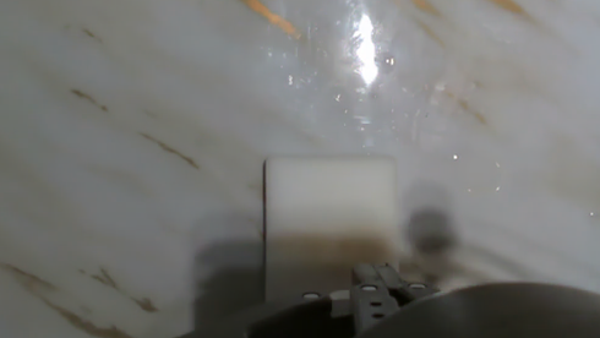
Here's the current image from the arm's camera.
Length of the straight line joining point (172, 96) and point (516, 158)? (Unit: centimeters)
19

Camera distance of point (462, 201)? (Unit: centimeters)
31

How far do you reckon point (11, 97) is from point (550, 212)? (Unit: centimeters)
31

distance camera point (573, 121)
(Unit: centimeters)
31

